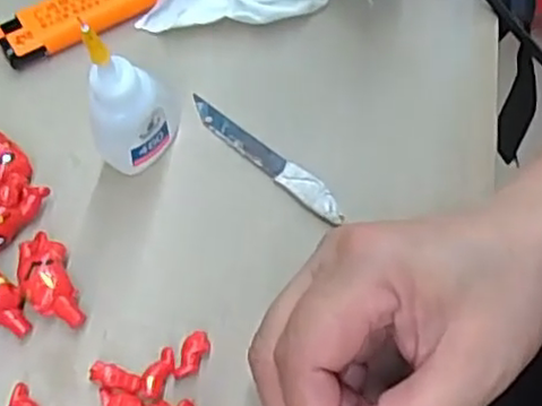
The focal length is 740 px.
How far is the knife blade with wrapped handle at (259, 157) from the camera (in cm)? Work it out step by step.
Opposite edges: (193, 98), (345, 219)
Real size ~ 8.1 cm
Apparent size = sqrt((345 - 193)**2 + (219 - 98)**2) = 194 px
Depth = focal length * real size / apparent size = 740 * 8.1 / 194 = 30.9 cm
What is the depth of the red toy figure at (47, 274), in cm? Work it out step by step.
Opposite edges: (44, 231), (71, 327)
Real size ~ 3.8 cm
Apparent size = sqrt((71 - 44)**2 + (327 - 231)**2) = 100 px
Depth = focal length * real size / apparent size = 740 * 3.8 / 100 = 28.1 cm
